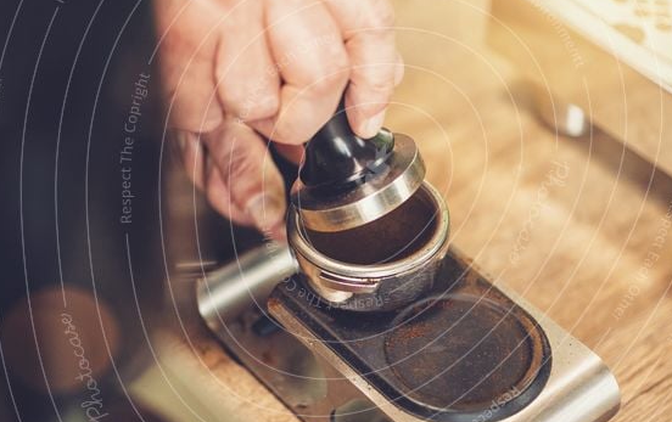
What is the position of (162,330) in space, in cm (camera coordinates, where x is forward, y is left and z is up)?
(58, 9, -6)

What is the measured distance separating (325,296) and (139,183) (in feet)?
0.53

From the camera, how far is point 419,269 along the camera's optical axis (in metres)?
0.46

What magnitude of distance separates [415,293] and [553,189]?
7.0 inches

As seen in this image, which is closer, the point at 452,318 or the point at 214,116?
the point at 452,318

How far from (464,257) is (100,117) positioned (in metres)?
0.20

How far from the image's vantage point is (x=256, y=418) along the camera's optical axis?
1.81ft

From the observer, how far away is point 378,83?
52 cm

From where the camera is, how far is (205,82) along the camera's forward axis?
1.91ft

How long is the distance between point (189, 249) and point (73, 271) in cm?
7

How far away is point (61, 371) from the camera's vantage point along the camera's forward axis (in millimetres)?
558

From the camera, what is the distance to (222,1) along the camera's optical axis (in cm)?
56

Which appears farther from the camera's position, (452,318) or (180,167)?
(180,167)

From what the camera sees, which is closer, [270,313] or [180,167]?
[270,313]

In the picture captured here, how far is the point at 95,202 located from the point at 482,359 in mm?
216

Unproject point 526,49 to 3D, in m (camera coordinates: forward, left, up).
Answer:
(0.65, -0.12, 0.10)

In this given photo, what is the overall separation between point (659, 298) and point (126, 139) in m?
0.30

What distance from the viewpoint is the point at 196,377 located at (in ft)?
1.87

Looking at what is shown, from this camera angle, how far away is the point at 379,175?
444 mm

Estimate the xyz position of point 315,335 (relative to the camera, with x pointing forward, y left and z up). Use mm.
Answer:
(495, 9, -58)

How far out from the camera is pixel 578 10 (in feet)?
2.02
